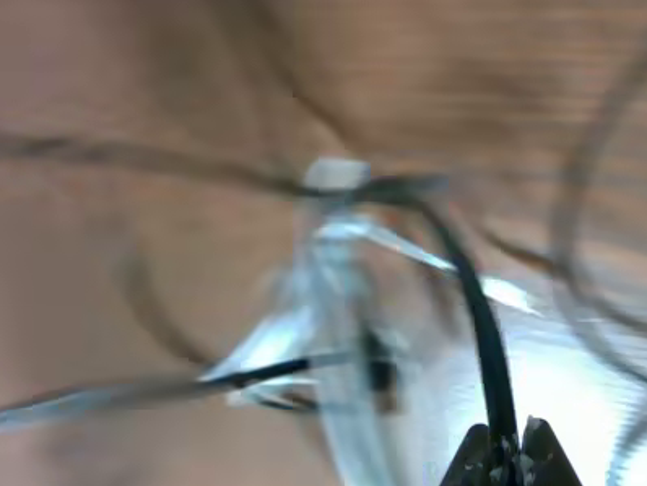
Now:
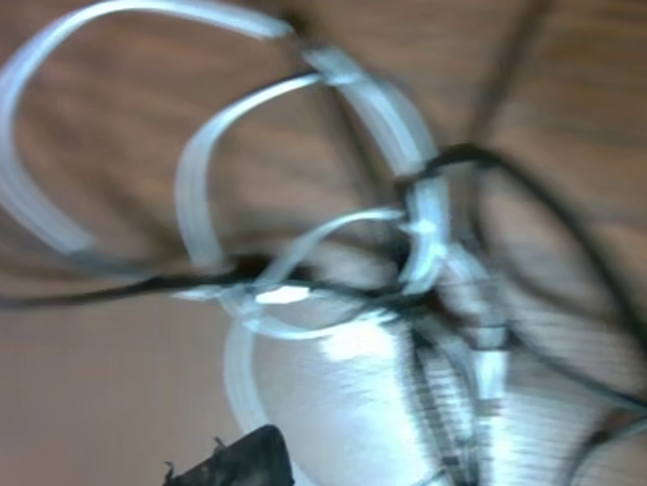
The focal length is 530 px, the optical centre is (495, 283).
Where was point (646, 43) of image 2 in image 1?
out of view
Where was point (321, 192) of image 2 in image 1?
[496, 256]
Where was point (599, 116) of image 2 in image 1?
out of view
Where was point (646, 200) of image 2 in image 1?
out of view
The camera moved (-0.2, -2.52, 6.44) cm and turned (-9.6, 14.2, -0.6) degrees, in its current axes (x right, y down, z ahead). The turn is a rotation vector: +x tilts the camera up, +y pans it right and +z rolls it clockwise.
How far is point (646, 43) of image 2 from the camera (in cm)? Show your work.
Match in image 1: out of view, so can't triangulate
Depth by eye ≈ 15.9 cm
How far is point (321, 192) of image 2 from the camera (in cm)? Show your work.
Match in image 1: (496, 256)
Lens distortion: small
Without the rotation = (496, 256) rotated by (9.6, -14.2, 0.6) degrees = (361, 162)
Shift in x = 361 − 321 = 40 px
Pixels from centre = 361 − 495 = -134 px
Depth = (focal length × move right − pixels from centre × move ahead) / shift = (530 × (-0.2) − (-134) × 6.44) / 40 = (-106 − (-862.96)) / 40 = 756.96 / 40 = 18.9 cm
